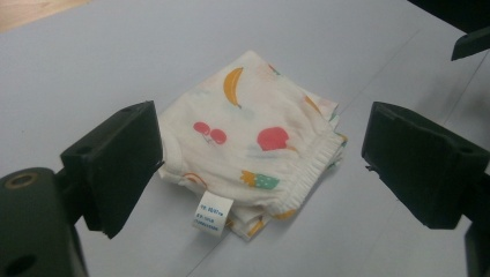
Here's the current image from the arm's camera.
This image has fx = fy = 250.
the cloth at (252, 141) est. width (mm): 133
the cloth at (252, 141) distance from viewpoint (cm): 22.2
